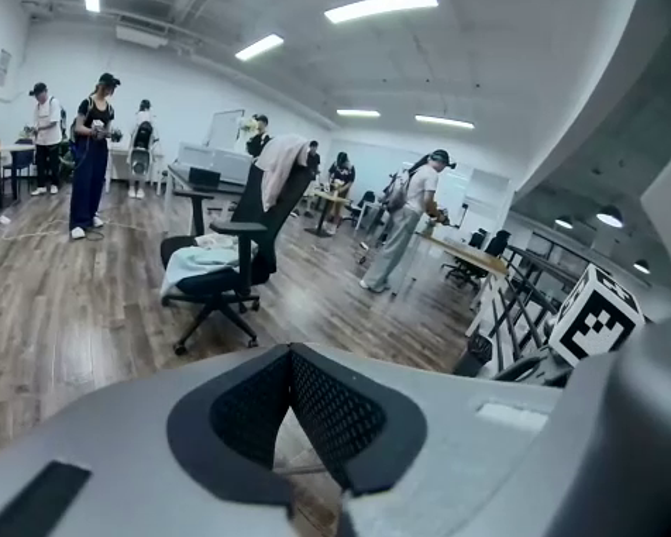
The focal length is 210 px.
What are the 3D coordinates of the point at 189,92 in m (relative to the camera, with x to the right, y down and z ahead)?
(-2.836, -3.568, 2.768)

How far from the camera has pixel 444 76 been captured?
3.178 m

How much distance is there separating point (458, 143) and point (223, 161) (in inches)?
215.67

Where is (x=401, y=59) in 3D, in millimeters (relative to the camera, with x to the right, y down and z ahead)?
(1509, -3920, 3017)

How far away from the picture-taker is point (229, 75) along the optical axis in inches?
122.49

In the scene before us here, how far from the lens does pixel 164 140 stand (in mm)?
2880

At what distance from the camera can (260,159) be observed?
108.4 centimetres

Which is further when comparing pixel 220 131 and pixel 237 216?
pixel 220 131

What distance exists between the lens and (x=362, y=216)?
5.574 metres

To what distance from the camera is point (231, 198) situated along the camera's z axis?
1.239 meters

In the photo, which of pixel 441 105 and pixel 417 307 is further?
pixel 441 105

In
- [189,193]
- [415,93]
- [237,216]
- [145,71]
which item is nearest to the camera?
[189,193]

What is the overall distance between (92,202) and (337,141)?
21.053 feet

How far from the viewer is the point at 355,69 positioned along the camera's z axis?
3702 millimetres

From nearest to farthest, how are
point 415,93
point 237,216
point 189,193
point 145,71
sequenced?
point 189,193
point 237,216
point 145,71
point 415,93

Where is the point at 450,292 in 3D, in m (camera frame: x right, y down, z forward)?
(1.786, 0.399, 3.279)

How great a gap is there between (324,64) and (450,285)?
5.342 m

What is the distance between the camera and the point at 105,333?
723mm

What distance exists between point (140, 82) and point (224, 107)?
1.899 m

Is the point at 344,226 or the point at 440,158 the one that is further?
the point at 344,226

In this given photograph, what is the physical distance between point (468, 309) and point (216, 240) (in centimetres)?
322.5

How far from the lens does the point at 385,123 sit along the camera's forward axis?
519.0 cm

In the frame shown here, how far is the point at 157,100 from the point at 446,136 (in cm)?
658.0
